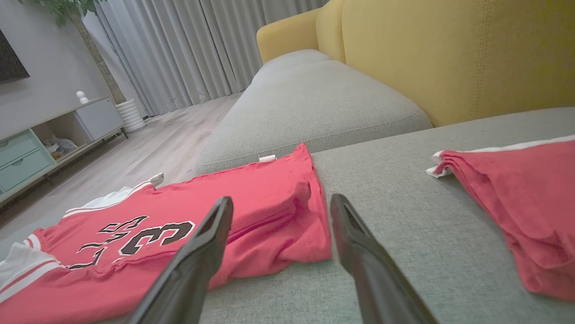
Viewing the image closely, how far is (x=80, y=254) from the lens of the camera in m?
0.26

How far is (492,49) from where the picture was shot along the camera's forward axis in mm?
410

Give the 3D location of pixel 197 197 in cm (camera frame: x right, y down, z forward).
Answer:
(-12.2, 4.9, 32.1)

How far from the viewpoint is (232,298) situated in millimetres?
165

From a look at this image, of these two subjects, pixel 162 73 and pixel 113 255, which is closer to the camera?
pixel 113 255

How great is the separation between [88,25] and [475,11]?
4093mm

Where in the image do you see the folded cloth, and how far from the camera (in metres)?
[526,208], 0.147 metres

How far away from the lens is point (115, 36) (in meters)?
3.27

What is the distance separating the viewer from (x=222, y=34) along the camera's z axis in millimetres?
3305

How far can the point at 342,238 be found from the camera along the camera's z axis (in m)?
0.09

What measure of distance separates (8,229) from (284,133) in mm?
2017

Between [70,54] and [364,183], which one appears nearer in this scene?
[364,183]

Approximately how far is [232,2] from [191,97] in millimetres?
1359

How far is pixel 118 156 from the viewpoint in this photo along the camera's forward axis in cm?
220.0

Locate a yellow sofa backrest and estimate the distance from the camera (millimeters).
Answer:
(453, 47), 462 millimeters

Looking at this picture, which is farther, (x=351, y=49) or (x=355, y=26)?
(x=351, y=49)

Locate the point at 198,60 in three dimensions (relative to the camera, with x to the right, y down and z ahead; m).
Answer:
(-1.238, -1.399, 3.431)

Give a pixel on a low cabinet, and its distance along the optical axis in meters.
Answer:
(23, 145), 1.663 meters

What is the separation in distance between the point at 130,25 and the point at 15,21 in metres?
1.31

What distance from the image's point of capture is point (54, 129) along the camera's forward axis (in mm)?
2211

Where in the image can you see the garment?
(258,198)
